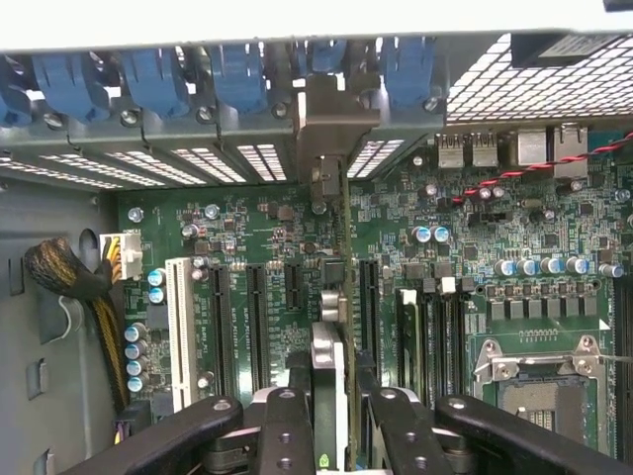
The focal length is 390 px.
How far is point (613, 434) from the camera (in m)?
0.22
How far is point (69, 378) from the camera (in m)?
0.18
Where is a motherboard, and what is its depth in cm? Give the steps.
Position in the image: (487, 294)
Edge pixels: (143, 269), (620, 305)
Size in the image = sqrt((620 - 143)^2 + (305 - 269)^2) = 478 px
Real size ≈ 26.9 cm
Depth = focal length * real size / size in the image = 390 * 26.9 / 478 = 21.9 cm
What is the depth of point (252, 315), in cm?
21.4
